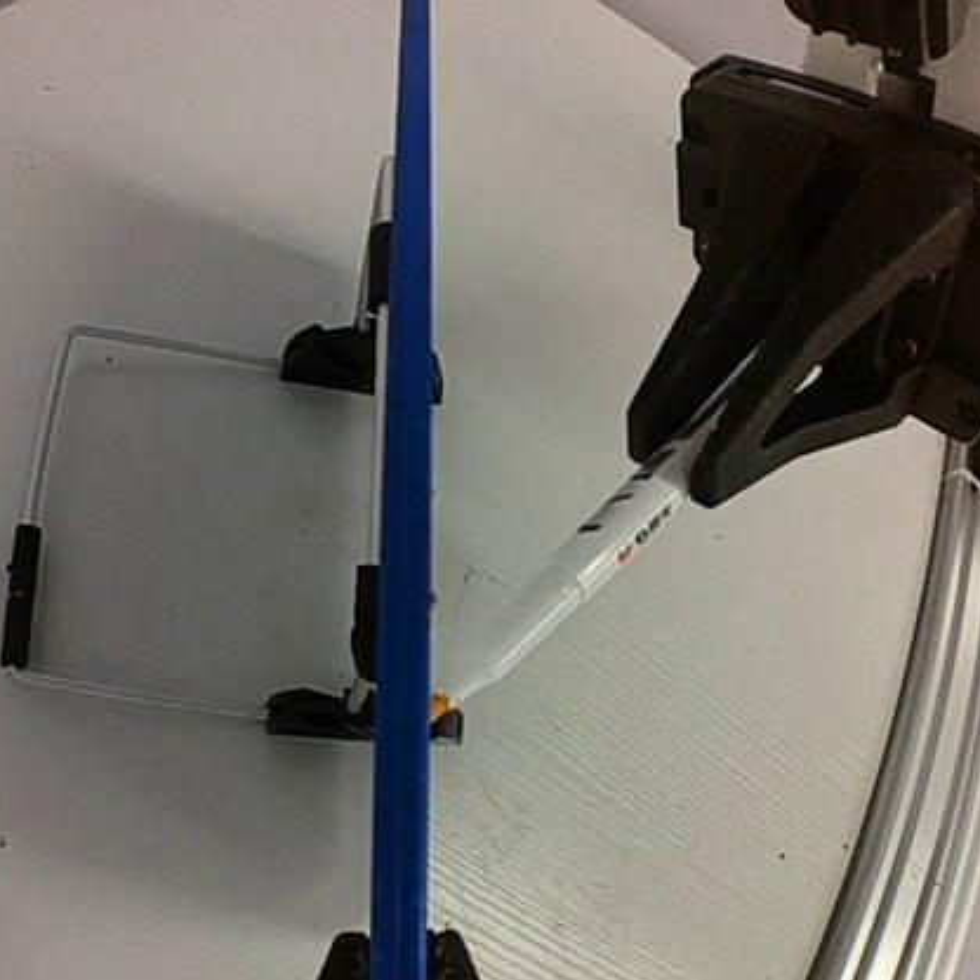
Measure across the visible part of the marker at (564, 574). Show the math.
True size ≈ 1.0 cm
Opposite edges: (548, 558), (590, 599)
Size in the image = √((590 - 548)² + (599 - 558)²) = 59 px
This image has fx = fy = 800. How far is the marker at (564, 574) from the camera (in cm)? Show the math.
Depth = focal length · true size / size in the image = 800 · 1.0 / 59 = 13.6 cm
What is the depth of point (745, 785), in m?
0.345
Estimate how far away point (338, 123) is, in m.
0.432
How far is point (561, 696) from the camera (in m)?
0.335
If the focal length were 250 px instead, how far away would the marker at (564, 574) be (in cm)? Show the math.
Depth = focal length · true size / size in the image = 250 · 1.0 / 59 = 4.2 cm
